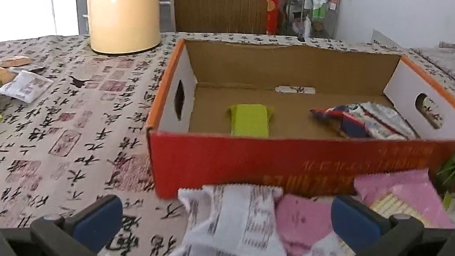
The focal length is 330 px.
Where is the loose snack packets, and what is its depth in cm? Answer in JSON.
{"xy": [234, 232], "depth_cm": 19.3}
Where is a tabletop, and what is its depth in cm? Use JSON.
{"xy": [37, 157], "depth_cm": 30.0}
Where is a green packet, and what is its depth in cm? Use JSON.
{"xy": [250, 120], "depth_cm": 34.9}
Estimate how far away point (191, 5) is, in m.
1.150
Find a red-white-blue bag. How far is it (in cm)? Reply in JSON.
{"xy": [361, 120], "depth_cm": 33.5}
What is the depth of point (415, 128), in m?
0.379
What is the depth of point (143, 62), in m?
0.536
